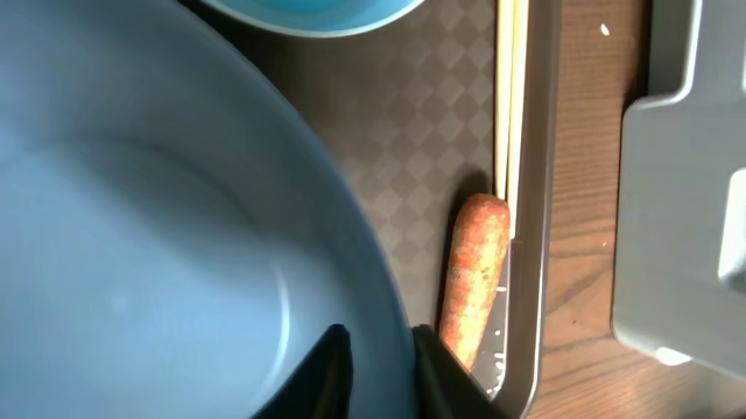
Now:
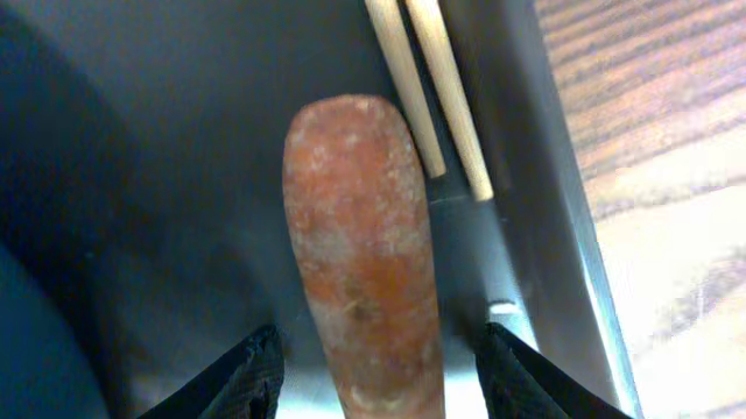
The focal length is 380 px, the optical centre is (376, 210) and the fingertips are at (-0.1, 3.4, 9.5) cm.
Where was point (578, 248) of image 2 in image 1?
[540, 289]
